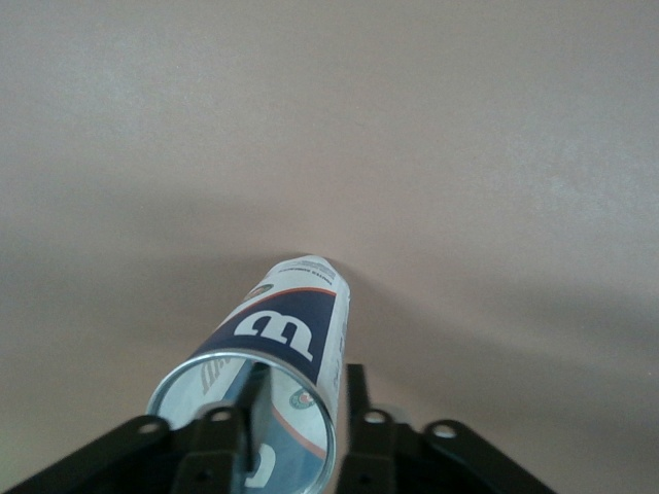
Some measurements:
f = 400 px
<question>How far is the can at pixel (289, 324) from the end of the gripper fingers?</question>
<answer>33 millimeters</answer>
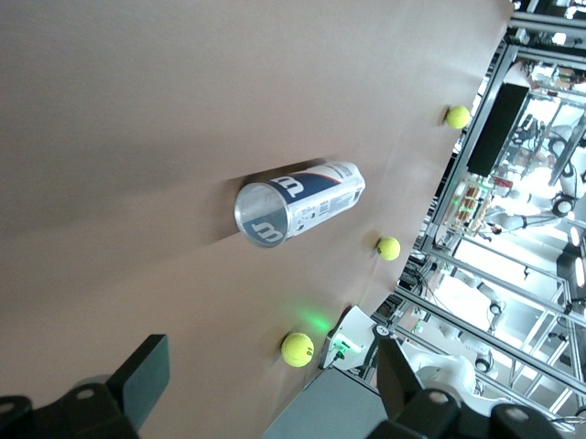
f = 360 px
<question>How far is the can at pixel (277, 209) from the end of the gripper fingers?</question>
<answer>244 millimeters</answer>
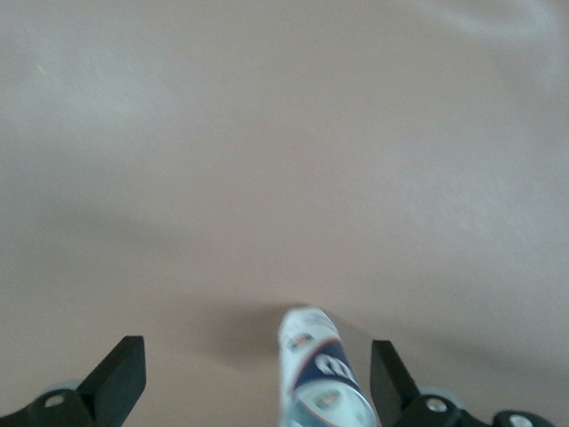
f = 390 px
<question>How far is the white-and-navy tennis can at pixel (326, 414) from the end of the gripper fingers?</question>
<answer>180 millimeters</answer>
